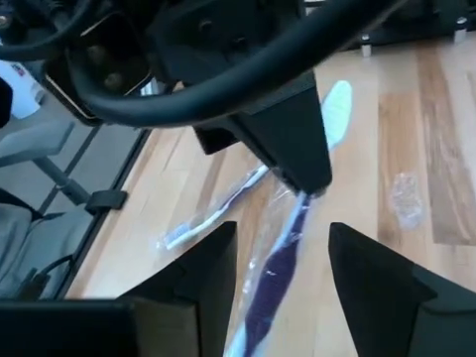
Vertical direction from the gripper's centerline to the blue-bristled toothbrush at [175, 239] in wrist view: down
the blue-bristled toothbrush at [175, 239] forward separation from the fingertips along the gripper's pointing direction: 20cm
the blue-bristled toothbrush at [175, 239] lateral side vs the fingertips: left
